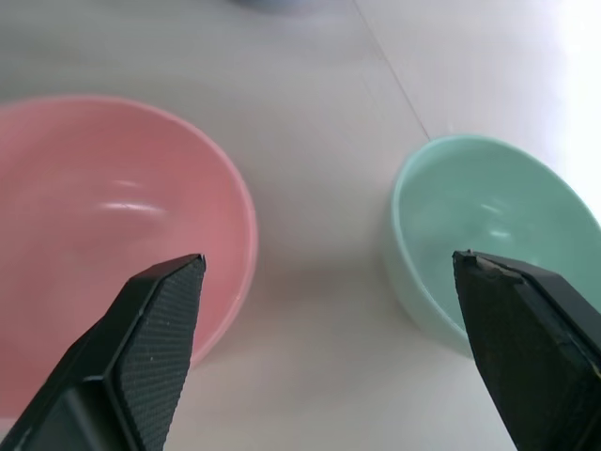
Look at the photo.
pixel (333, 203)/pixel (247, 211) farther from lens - pixel (333, 203)
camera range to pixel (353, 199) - 24.5 centimeters
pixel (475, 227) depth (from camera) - 24.5 centimeters
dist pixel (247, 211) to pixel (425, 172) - 12.0 centimeters
